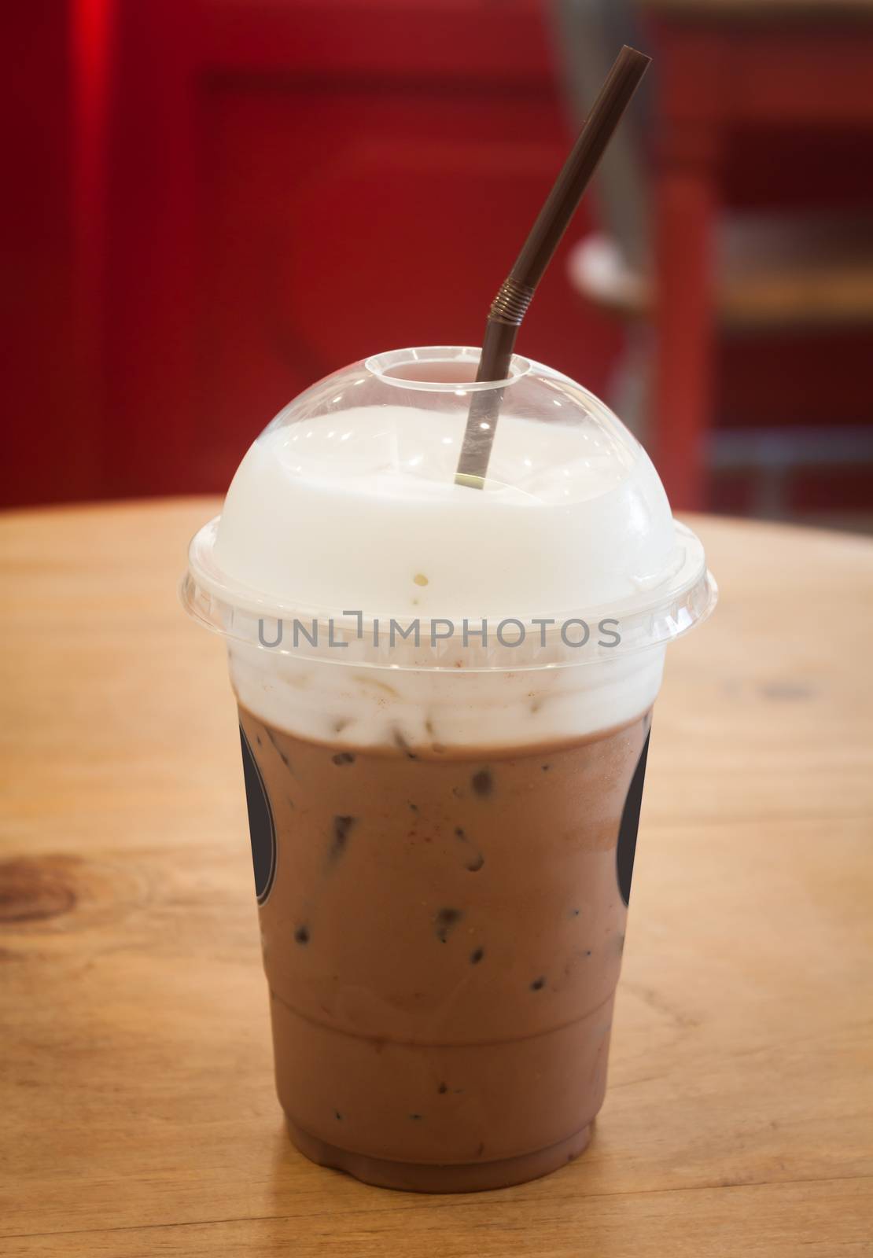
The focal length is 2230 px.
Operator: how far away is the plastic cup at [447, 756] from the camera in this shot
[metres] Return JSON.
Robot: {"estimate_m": 0.413}
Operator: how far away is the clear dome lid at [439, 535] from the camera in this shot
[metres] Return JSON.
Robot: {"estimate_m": 0.404}
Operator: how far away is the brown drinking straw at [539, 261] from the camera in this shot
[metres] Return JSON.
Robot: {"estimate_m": 0.427}
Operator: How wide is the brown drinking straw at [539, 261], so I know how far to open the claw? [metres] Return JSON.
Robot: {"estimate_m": 0.006}
